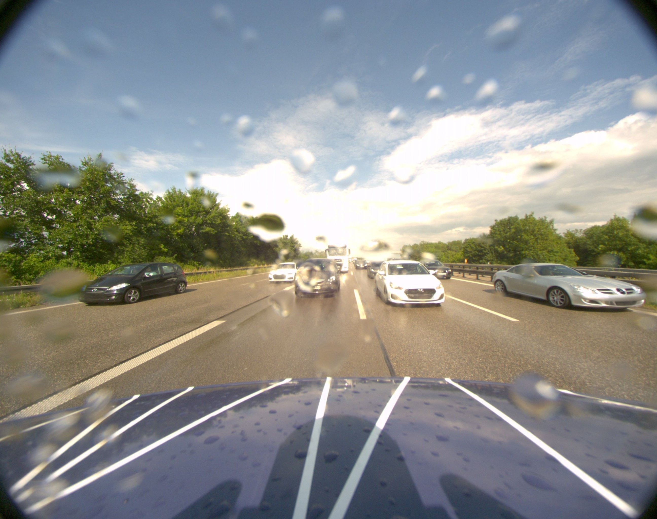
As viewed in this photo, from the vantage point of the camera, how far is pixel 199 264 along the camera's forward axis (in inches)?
1016

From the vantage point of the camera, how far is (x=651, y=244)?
29.1 m

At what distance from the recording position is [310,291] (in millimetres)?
9162

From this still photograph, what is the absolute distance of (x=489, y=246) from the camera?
181 ft

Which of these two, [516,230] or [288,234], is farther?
[288,234]

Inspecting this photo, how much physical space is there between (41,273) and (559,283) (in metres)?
22.2

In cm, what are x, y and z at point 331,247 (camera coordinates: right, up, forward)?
(19, 174, 2739)

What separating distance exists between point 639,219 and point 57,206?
58.2 metres

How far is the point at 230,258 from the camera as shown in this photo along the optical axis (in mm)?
30756

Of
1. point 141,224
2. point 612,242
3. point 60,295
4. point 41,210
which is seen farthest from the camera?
point 612,242

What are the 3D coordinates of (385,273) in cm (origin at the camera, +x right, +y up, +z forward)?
(210, -42, 868)

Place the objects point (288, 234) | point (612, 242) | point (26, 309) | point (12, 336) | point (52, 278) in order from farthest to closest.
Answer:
point (288, 234) > point (612, 242) > point (52, 278) > point (26, 309) > point (12, 336)

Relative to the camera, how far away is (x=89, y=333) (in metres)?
5.58

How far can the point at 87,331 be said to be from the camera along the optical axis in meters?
5.71

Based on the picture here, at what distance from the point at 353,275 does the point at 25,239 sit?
24.8 m

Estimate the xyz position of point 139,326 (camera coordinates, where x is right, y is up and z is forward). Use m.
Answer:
(-5.04, -1.71, 6.10)

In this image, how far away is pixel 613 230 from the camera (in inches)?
1159

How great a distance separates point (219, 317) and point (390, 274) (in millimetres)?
6450

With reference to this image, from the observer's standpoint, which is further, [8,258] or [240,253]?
[240,253]

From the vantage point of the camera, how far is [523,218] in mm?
48313

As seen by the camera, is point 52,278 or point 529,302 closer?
point 529,302

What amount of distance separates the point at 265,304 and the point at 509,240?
5795 cm

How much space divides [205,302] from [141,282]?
8.35 feet
